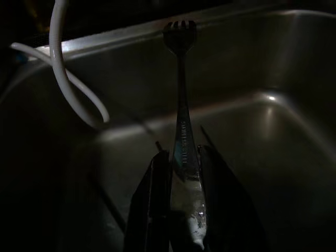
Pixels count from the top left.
Let me check the distance from point 187,43 to the fork near 182,122. (Unit: centimeters) A rough figure will do.
Answer:
11 cm
Give the depth of the fork near 182,122 relative to the camera. (Unit: centimeters) A rough figure will do.
Answer:
12 cm
please estimate depth for point 89,145
(Unit: centimeters) A rough figure will do.
Answer:
40 cm
Give me the depth of point 211,113. (Unit: centimeters) A rough figure will do.
Answer:
42 cm
Find the distance between point 185,142 and the camera. (Unit: centimeters) A rough figure will do.
Answer:
11 cm
How much farther away does point 208,108 sit than point 301,14 (centimeters)? A rough figure will do.
Answer:
13 cm
